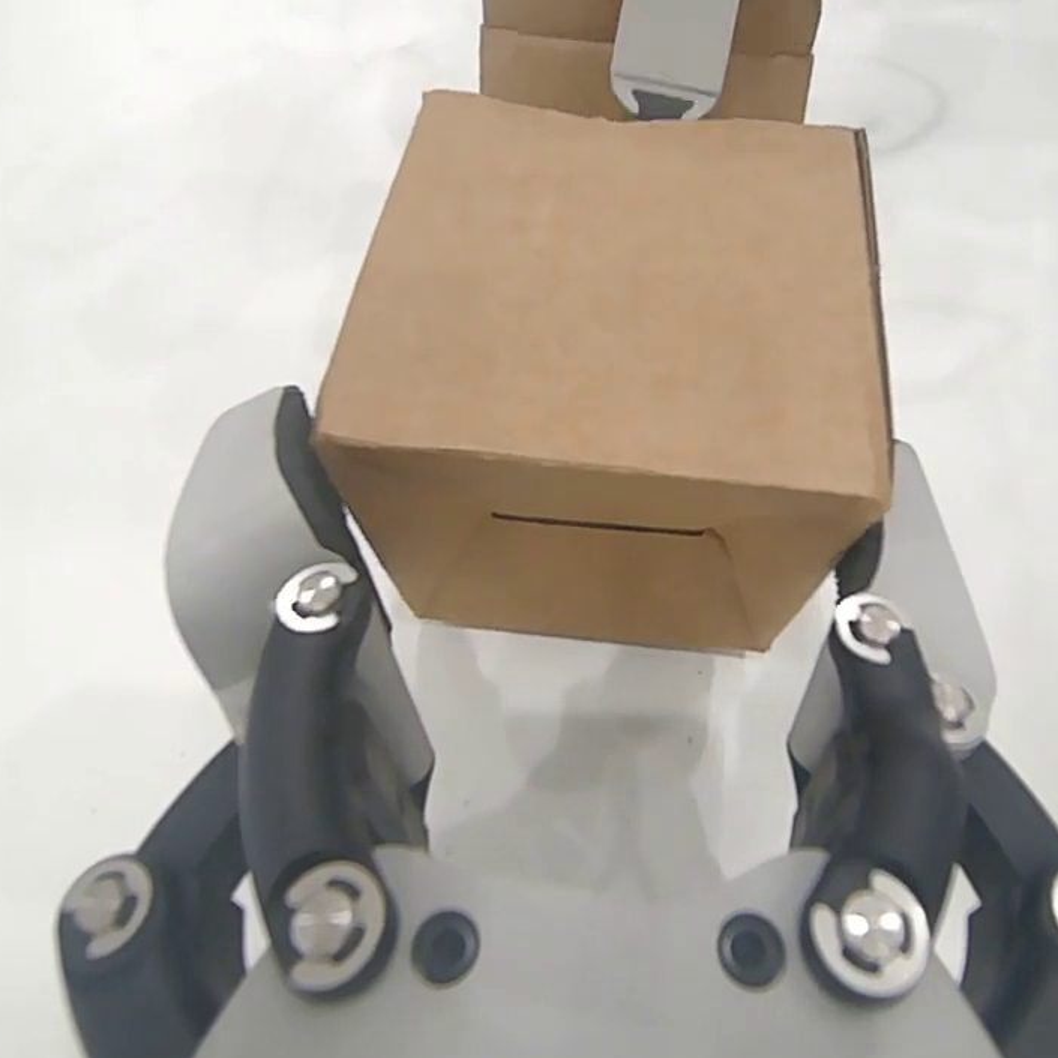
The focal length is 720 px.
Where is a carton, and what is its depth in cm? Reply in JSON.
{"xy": [613, 317], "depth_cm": 10.7}
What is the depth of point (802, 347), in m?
0.107
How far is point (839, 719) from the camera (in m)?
0.085
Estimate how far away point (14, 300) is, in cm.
21.0
